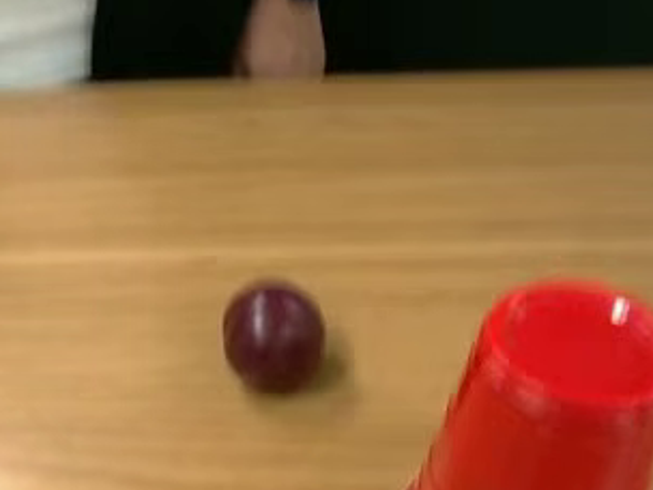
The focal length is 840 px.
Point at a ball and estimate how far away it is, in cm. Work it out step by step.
Pixel: (271, 325)
Endpoints: (274, 282), (274, 392)
Size in pixels = 392 - 282 = 110 px
Actual size ≈ 5.3 cm
Distance from the camera = focal length · actual size / size in pixels = 840 · 5.3 / 110 = 40.5 cm
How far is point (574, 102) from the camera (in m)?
0.617
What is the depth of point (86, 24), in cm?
68.5
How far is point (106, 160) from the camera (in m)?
0.593
